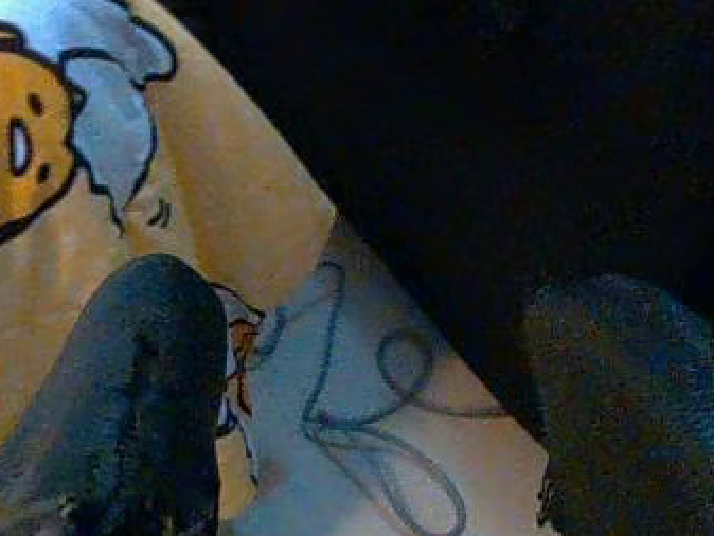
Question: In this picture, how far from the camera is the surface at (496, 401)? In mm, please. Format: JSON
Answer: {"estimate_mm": 920}

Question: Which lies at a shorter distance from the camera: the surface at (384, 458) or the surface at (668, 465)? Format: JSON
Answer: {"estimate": "surface at (668, 465)"}

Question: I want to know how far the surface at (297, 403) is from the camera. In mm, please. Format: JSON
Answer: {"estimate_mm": 910}

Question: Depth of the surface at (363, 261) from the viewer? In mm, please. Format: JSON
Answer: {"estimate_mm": 1021}

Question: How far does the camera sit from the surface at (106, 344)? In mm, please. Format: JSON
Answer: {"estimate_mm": 76}

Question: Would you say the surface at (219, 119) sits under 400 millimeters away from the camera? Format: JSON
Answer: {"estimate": false}

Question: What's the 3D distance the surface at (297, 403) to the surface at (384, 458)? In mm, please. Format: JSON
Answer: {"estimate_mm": 106}

